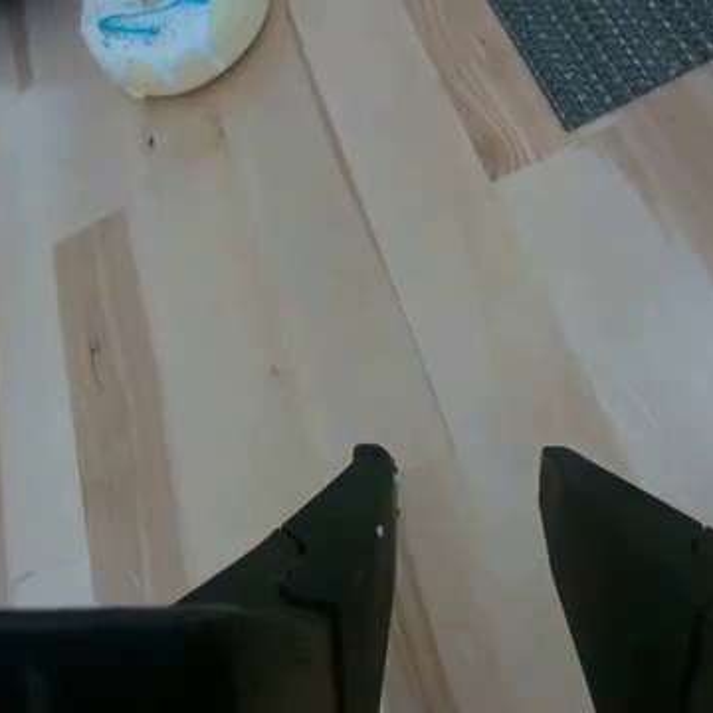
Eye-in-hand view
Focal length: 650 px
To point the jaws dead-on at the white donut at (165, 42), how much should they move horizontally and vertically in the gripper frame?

0.105 m left and 0.084 m up

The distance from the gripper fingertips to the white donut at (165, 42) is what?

About 0.225 m

